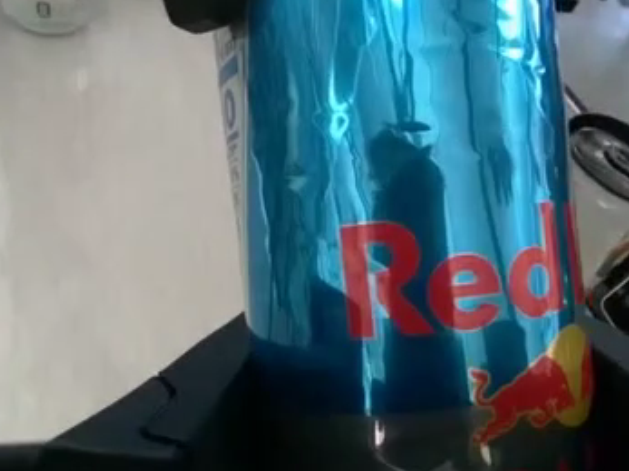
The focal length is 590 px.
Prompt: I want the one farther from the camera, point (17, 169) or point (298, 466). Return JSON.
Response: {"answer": "point (17, 169)"}

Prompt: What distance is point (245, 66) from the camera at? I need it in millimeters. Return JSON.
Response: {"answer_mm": 85}

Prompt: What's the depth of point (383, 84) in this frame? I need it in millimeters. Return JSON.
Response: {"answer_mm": 73}

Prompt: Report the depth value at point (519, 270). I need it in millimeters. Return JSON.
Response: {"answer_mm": 72}

